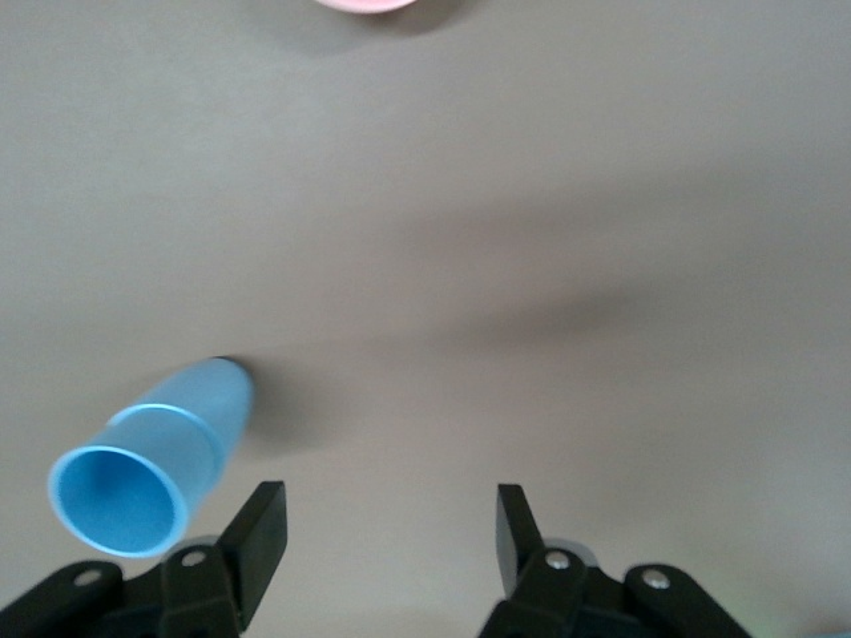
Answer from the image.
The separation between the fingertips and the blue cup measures 24.9 centimeters.
